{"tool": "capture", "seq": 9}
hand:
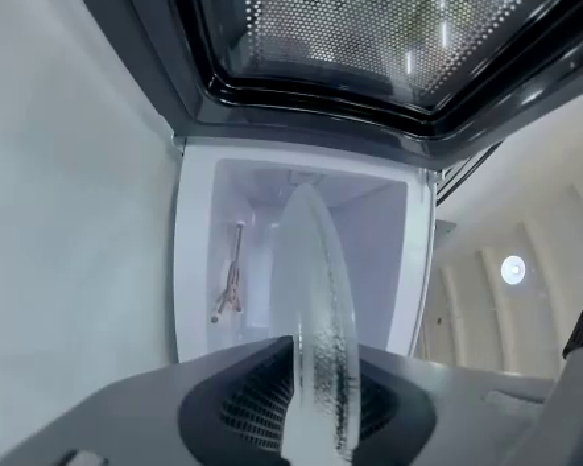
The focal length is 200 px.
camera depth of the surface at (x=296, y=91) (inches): 4.3
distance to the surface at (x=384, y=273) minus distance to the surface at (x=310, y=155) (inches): 1.3
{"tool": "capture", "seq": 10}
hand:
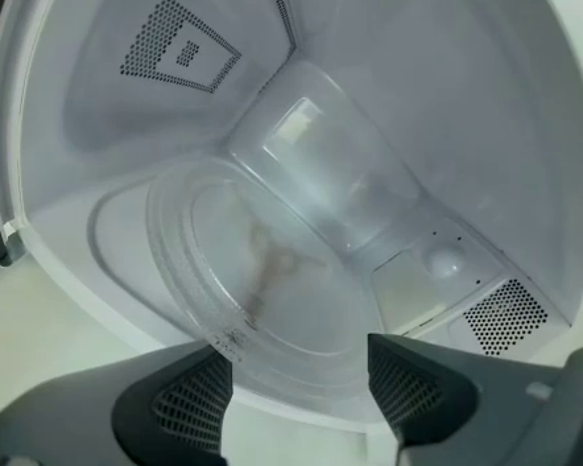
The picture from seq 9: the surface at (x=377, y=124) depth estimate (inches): 4.5
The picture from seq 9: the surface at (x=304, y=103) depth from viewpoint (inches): 4.3
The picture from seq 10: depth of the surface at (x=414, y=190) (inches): 10.2
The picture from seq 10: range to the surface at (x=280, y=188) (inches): 11.8
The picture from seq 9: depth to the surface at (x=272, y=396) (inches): 3.2
